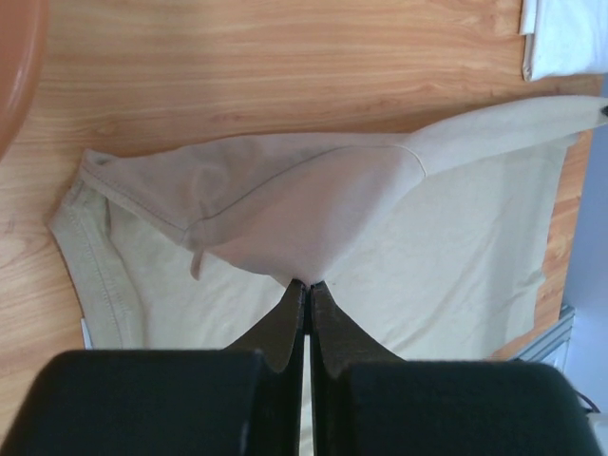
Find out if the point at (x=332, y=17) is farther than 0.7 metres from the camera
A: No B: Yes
A
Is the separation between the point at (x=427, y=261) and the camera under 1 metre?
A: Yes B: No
A
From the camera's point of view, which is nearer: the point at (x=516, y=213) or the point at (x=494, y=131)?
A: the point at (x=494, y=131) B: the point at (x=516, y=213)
A
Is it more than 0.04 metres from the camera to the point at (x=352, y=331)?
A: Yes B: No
A
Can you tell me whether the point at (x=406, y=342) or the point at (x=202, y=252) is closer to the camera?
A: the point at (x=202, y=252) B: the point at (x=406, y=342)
A
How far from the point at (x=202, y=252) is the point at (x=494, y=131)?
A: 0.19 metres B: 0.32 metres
B
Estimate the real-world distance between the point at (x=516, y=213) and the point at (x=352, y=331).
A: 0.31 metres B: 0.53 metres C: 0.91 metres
B
